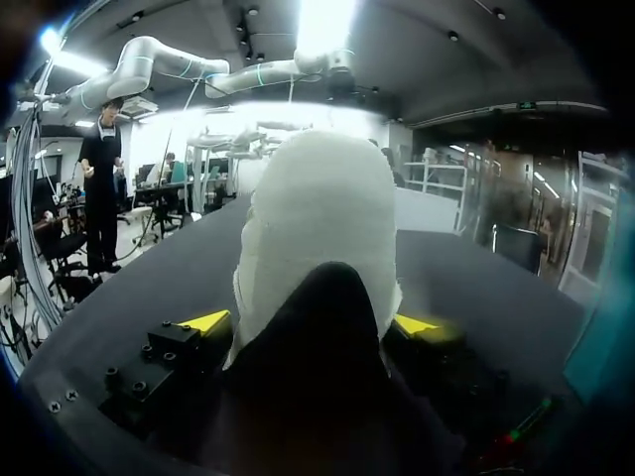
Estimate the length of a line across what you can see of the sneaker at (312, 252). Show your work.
Actual size ~ 6.3 cm
Edges: (241, 246), (395, 261)
Apparent size = sqrt((395 - 241)**2 + (261 - 246)**2) = 155 px
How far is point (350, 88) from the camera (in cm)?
50.8
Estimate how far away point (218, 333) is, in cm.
8.5
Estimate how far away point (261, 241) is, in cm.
7.6
